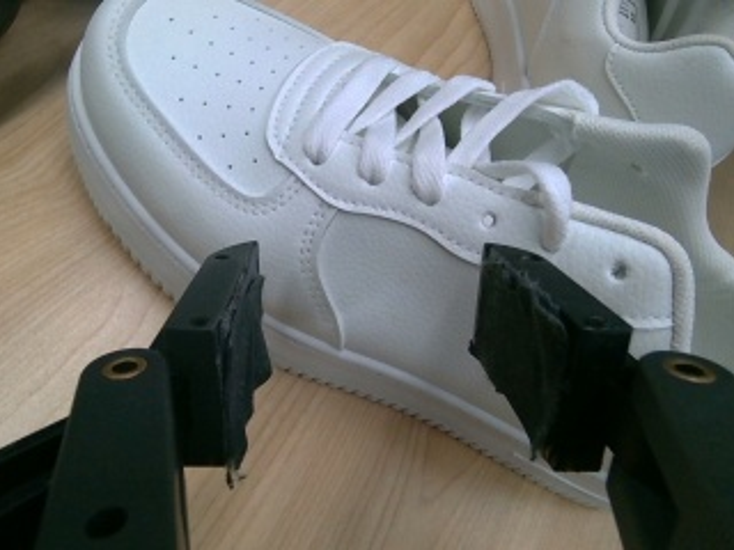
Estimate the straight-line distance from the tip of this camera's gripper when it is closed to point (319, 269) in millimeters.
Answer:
34

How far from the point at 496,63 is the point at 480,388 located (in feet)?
0.71

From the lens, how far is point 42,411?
141mm

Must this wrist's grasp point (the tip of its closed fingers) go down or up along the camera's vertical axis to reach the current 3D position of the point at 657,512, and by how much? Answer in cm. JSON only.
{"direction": "down", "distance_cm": 2.5}

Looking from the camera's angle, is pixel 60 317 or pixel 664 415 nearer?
pixel 664 415

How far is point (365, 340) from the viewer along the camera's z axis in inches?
5.98

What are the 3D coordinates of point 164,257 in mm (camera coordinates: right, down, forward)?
(-66, -6, 155)

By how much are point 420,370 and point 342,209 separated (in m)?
0.05

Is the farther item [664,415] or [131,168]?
[131,168]

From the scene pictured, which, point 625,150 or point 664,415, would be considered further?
point 625,150

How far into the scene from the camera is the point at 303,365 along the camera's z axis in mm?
169

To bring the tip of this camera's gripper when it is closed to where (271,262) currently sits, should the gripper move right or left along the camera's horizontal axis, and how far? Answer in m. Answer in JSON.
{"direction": "left", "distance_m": 0.027}

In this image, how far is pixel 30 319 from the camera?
0.15m

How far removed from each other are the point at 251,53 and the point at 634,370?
13.6cm

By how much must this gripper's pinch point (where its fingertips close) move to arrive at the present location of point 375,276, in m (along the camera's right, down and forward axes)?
(0.002, -0.006, 0.031)

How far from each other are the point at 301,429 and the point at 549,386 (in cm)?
10.9

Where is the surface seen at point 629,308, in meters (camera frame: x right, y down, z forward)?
(0.056, 0.007, 0.112)

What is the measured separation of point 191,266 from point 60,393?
0.06 meters

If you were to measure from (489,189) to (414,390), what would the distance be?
72mm

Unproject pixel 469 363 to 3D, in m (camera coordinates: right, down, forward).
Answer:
(0.028, 0.025, 0.144)

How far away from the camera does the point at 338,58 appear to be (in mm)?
154

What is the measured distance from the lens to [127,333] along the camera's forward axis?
6.27 inches

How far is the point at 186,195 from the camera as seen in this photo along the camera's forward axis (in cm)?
14.2

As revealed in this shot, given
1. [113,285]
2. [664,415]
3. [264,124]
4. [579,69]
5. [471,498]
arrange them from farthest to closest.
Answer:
1. [579,69]
2. [471,498]
3. [113,285]
4. [264,124]
5. [664,415]

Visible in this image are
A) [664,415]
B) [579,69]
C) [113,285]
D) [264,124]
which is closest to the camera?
[664,415]

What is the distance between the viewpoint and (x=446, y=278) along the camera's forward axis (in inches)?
5.22

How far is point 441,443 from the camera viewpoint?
190mm
